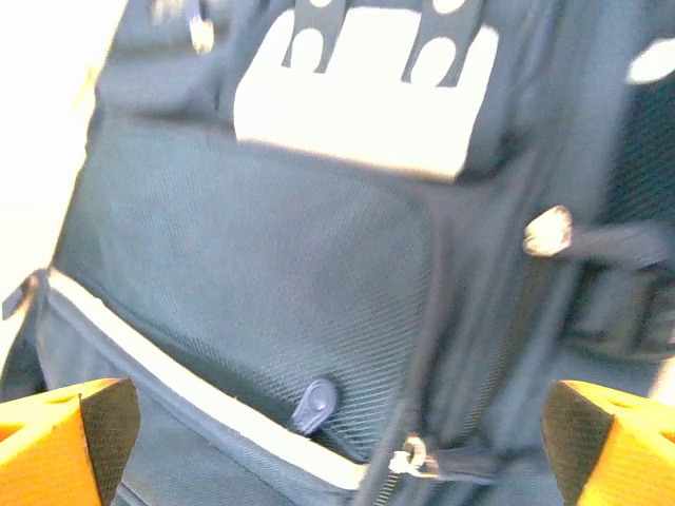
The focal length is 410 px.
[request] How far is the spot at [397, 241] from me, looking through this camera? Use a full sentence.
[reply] The depth of the spot at [397, 241] is 15.7 cm.
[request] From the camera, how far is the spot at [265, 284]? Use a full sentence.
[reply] The spot at [265, 284] is at a depth of 17.6 cm.
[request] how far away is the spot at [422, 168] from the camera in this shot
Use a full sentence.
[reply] The z-distance from the camera to the spot at [422, 168] is 16.1 cm.
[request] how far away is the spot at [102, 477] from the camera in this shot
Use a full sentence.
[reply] From where the picture was taken, the spot at [102, 477] is about 8.3 cm away.
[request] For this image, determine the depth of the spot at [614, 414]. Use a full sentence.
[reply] The distance between the lens and the spot at [614, 414] is 7.3 cm.
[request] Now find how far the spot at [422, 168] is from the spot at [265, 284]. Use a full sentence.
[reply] The 3D distance between the spot at [265, 284] and the spot at [422, 168] comes to 8.1 cm.
